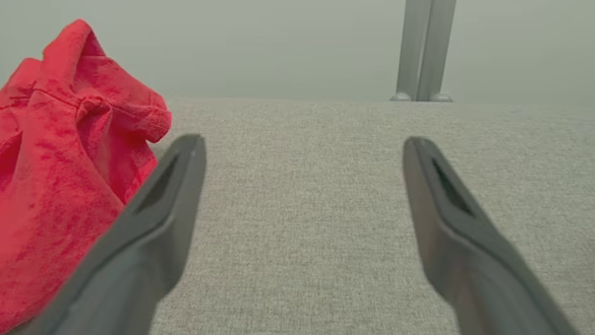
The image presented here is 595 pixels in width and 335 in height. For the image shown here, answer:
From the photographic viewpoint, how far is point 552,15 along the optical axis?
29.19 inches

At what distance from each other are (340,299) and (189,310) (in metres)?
0.08

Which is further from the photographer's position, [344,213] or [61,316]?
[344,213]

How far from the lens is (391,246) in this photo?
0.30m

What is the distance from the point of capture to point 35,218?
0.23 metres

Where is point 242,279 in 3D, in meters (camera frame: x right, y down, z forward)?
(-0.031, 0.063, 0.277)

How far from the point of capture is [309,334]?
0.25 metres

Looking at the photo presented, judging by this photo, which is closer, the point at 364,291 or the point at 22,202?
the point at 22,202

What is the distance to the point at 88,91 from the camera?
0.28 metres

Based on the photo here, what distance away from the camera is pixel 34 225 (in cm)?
23.4

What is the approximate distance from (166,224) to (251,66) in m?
0.73

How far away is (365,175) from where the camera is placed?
14.14 inches

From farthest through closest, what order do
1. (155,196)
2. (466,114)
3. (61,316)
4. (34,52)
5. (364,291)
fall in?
(34,52), (466,114), (364,291), (155,196), (61,316)

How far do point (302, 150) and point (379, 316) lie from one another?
168mm

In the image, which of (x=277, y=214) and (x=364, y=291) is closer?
(x=364, y=291)

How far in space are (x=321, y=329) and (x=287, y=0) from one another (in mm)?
588

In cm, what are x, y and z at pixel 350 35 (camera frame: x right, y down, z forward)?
(8.6, -21.2, 76.1)

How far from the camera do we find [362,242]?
0.30m

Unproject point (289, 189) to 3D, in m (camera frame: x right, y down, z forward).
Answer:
(-0.006, 0.015, 0.347)

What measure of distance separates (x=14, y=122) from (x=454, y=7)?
0.66m

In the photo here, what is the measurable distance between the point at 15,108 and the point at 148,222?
25.7 cm

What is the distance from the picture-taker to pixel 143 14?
29.06 inches

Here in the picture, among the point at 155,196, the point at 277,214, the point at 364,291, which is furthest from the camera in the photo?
the point at 277,214
